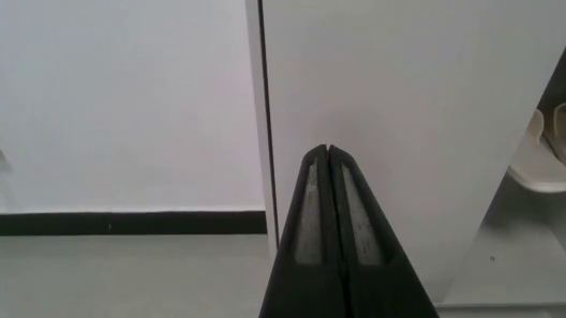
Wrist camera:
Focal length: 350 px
Prompt: From this vantage point, how far off is pixel (564, 262)?
Response: Its depth is about 617 millimeters.

Prompt: how far past pixel (485, 287) is pixel (226, 267), depth-wise
Response: Roughly 234 millimeters farther from the camera.

Prompt: Give me the depth of pixel (461, 142).
Response: The depth is 364 millimeters.

Prompt: How far does the camera sit from pixel (461, 115)?
Response: Around 344 millimeters.

